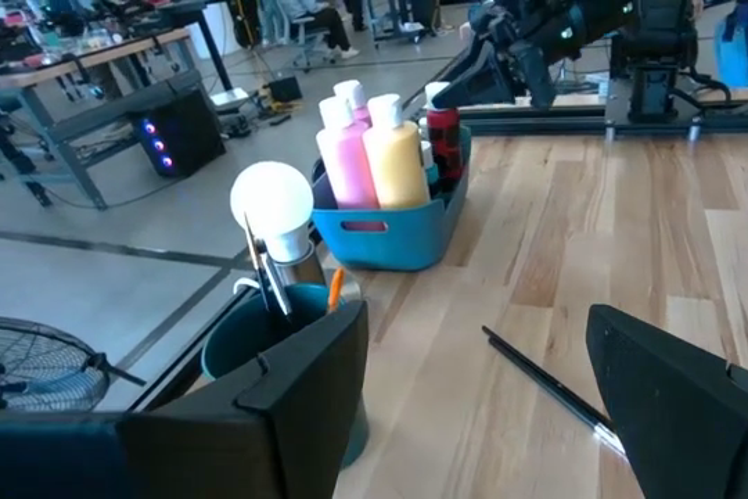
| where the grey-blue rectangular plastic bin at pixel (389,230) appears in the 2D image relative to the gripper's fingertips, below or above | above |
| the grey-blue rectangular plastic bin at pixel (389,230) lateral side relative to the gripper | left |
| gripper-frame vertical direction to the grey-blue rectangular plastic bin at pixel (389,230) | down |
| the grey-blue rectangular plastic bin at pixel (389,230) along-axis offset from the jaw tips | 301mm |
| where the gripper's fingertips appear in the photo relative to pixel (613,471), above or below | above |
